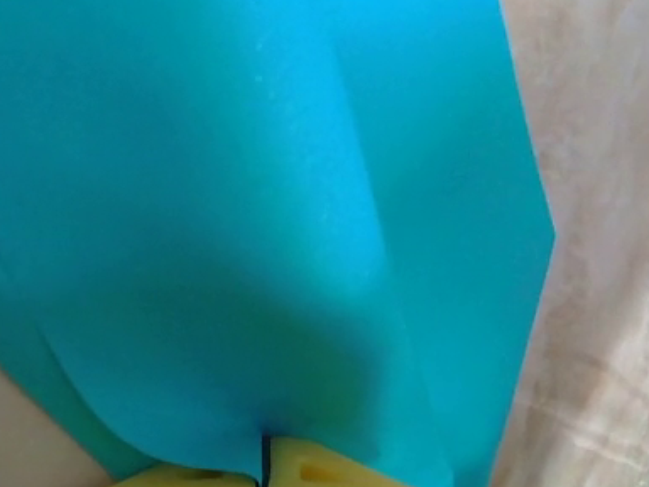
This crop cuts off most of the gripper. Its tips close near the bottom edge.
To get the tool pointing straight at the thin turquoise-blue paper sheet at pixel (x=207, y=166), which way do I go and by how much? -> 0.6 cm left / 4.7 cm up
